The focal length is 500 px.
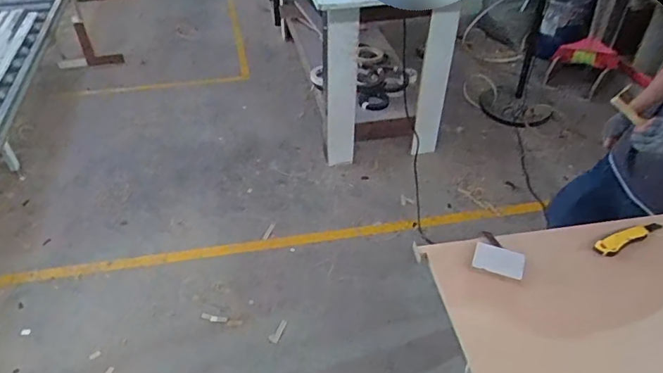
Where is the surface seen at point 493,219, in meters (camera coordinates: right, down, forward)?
(0.686, 0.139, 2.111)

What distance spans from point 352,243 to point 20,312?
1.30 metres

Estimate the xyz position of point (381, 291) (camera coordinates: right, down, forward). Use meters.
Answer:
(0.191, 0.398, 1.893)

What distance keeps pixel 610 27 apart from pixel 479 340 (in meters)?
2.12

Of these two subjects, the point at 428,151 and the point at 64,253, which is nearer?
the point at 64,253

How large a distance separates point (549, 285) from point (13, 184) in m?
2.33

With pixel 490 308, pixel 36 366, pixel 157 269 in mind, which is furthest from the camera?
pixel 157 269

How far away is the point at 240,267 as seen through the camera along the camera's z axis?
200.9 centimetres

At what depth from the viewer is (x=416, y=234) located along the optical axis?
6.828 ft

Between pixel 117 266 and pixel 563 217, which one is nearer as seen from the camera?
pixel 563 217

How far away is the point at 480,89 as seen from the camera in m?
2.46

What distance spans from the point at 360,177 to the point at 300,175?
0.28m

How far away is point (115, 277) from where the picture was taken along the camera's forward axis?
196.5cm

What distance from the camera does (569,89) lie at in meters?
2.53

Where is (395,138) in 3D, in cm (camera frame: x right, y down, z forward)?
(30.0, -22.7, 234.6)

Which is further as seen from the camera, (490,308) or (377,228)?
(377,228)

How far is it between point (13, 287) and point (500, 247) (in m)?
1.87

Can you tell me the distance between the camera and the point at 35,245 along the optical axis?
2.12 meters

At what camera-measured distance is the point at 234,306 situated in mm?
1881

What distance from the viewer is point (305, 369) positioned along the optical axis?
66.29 inches

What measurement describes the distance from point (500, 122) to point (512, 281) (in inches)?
68.82

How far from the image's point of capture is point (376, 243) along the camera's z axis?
2.08 m

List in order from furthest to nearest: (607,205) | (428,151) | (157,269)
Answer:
1. (428,151)
2. (157,269)
3. (607,205)
